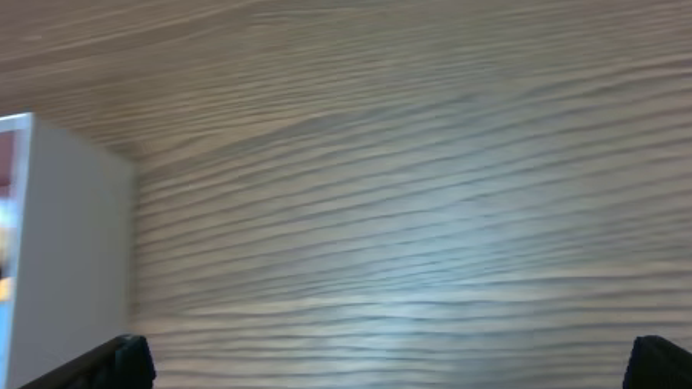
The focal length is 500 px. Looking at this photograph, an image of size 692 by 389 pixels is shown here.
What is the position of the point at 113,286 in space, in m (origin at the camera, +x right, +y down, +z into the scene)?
(-0.145, 0.058, 0.325)

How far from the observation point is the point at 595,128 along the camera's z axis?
0.29 meters

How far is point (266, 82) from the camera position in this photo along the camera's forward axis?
1.175ft

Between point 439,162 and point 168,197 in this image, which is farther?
point 168,197

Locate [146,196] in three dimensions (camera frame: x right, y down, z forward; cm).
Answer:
(-13.8, 0.1, 35.7)

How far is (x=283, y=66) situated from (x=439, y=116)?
4.64 inches

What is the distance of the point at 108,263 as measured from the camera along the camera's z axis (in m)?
0.32

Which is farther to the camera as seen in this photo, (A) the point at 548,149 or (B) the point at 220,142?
(B) the point at 220,142

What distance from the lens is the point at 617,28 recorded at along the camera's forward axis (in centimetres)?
30.7

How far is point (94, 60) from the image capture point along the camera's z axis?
399 millimetres

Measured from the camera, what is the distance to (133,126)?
375 mm

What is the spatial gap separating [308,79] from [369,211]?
0.11m

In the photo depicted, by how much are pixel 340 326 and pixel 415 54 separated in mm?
185

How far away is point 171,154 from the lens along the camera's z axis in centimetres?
36.1

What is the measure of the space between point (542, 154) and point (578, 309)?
94mm

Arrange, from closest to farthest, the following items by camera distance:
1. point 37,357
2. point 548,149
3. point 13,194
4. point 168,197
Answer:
point 37,357 → point 548,149 → point 168,197 → point 13,194

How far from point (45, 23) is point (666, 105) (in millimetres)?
469

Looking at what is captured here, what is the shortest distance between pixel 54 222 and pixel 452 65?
256 millimetres

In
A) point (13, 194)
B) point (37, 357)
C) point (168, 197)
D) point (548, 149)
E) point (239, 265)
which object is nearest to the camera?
point (37, 357)

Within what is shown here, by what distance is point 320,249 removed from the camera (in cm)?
31.8

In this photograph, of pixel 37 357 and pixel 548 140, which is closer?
pixel 37 357

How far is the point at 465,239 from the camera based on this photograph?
298mm

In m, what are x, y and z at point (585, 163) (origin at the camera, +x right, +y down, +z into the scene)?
(0.145, -0.019, 0.292)
